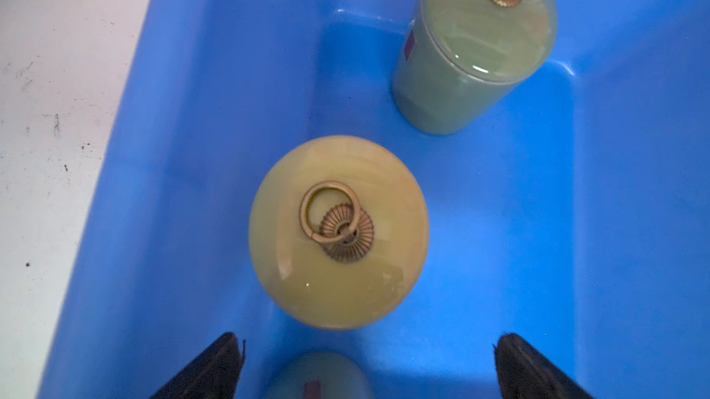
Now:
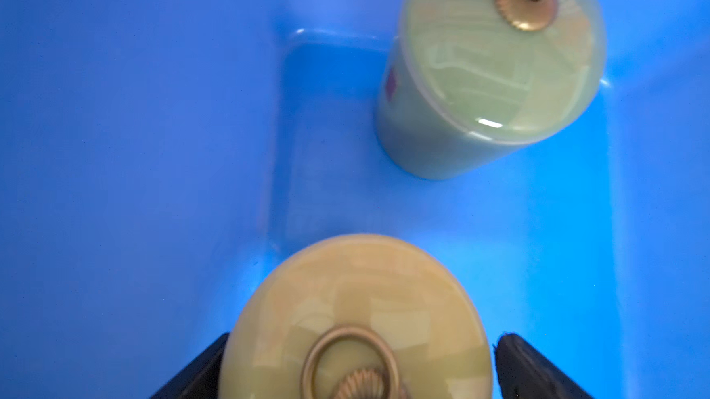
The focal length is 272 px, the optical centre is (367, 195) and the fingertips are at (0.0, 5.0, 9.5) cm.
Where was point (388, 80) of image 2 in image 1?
[407, 43]
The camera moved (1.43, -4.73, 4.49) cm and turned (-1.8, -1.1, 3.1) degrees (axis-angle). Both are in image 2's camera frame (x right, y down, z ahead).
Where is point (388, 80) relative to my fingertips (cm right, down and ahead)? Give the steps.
In image 1: (407, 43)
Lens distortion: small, but non-square pixels can throw off triangulation
Depth by eye ~ 12.6 cm
Right of the camera ~ 1.0 cm
Down from the camera ~ -5.0 cm
From the fingertips = (right, down, depth) - fingertips = (1.0, -5.0, 12.6) - (0.0, 5.0, 9.5) = (1.0, -10.0, 3.1) cm
Between the fingers? no
